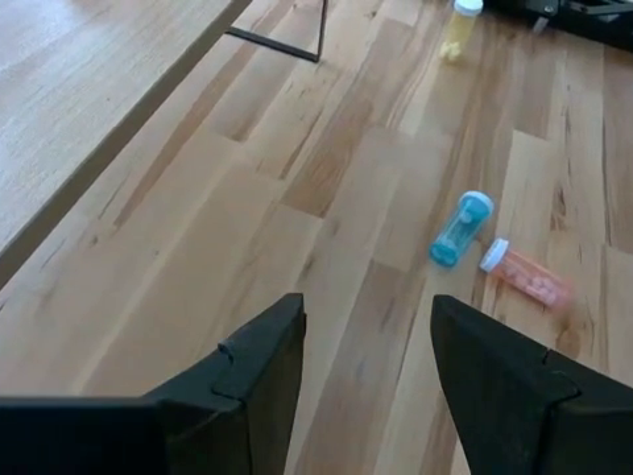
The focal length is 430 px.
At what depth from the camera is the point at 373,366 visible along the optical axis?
0.281m

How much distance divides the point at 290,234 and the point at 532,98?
0.300 metres

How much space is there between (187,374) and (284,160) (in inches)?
12.22

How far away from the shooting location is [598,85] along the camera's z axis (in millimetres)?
452

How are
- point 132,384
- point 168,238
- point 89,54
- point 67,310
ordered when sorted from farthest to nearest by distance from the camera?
point 168,238, point 67,310, point 132,384, point 89,54

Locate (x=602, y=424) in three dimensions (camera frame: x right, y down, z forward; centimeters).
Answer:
(3.4, 2.2, 4.9)

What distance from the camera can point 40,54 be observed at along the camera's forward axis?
194 millimetres

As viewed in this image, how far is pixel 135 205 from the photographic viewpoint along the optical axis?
33.1cm

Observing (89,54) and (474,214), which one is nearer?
(89,54)

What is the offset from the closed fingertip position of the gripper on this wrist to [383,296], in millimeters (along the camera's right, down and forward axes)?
(33, 22, 198)

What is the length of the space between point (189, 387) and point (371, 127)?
1.177 ft

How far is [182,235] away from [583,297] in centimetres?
30.8

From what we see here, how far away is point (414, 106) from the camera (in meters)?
0.411

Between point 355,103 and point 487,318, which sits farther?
point 355,103

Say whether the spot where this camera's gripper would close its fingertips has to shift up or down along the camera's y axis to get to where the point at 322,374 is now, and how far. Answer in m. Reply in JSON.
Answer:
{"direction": "down", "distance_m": 0.069}

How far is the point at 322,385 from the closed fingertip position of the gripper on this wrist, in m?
0.181

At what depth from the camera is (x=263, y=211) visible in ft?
1.104

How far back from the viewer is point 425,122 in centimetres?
40.0

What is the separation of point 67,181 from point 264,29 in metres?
0.352

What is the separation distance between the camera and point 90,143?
0.563ft

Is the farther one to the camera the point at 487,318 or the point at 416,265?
the point at 416,265

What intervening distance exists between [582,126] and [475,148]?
12.8 cm

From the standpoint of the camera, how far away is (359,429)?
10.27 inches

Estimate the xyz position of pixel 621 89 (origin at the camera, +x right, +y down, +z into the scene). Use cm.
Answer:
(33.8, -16.4, 45.3)

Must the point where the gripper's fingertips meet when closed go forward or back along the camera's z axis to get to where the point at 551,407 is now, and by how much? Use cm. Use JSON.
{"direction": "back", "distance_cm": 5.1}

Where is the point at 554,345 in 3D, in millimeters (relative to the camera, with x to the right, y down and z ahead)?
(171, 77, 296)

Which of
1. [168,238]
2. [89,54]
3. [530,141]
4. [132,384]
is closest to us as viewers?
[89,54]
